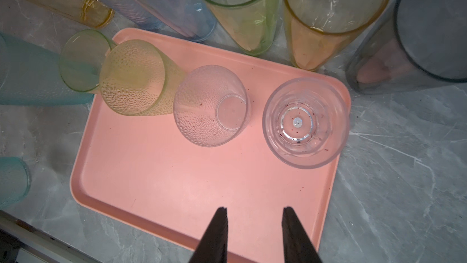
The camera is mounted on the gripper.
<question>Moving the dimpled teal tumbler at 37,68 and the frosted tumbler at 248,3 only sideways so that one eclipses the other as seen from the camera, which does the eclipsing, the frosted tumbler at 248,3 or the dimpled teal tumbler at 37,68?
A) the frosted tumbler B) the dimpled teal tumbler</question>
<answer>A)</answer>
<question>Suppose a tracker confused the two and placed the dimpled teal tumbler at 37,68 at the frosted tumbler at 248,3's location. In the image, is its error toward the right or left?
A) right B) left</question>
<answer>A)</answer>
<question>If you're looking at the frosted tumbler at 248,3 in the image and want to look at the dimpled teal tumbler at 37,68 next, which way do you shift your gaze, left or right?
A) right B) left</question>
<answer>B)</answer>
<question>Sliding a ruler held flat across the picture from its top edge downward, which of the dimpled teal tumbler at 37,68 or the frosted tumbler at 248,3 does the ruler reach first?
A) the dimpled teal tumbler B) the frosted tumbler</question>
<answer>B)</answer>
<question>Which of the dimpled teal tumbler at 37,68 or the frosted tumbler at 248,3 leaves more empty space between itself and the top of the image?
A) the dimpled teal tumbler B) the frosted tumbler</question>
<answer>A)</answer>
